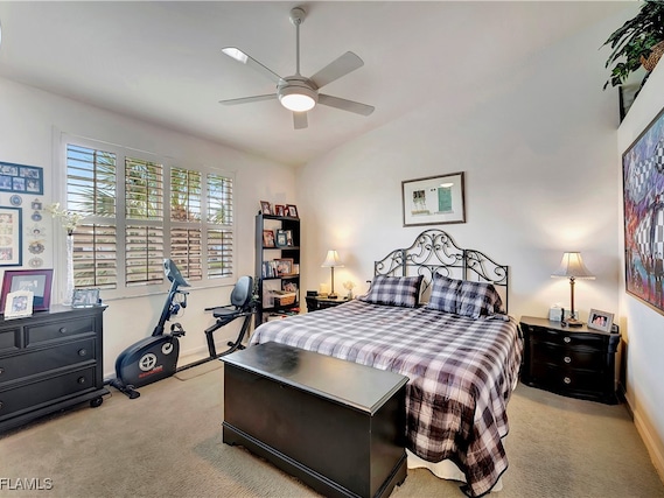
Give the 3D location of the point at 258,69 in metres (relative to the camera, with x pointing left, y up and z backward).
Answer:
(0.48, 1.19, -2.20)

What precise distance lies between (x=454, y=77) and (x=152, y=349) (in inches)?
166

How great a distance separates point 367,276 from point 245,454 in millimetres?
2790

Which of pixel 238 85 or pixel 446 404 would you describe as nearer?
pixel 446 404

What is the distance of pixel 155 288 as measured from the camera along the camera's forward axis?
3.71 metres

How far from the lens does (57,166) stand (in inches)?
121

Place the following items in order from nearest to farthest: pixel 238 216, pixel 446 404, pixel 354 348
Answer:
pixel 446 404, pixel 354 348, pixel 238 216

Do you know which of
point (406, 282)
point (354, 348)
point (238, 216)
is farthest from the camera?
point (238, 216)

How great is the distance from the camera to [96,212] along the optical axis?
331 centimetres

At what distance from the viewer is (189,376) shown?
138 inches

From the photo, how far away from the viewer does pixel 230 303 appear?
444 cm

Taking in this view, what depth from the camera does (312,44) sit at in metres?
2.70

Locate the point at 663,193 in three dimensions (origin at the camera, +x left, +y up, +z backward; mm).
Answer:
(-1942, 328, -1838)

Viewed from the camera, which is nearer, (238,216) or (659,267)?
(659,267)

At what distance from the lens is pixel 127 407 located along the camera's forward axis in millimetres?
2858

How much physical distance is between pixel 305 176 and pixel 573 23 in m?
3.68

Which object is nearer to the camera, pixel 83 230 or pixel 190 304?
pixel 83 230

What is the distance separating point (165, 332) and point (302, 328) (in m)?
1.91

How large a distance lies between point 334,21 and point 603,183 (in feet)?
9.44

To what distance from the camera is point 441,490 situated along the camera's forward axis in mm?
1859

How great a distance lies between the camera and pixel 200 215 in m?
4.14

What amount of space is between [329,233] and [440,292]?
6.80ft

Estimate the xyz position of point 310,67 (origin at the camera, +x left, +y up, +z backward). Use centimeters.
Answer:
(18, 163, -294)
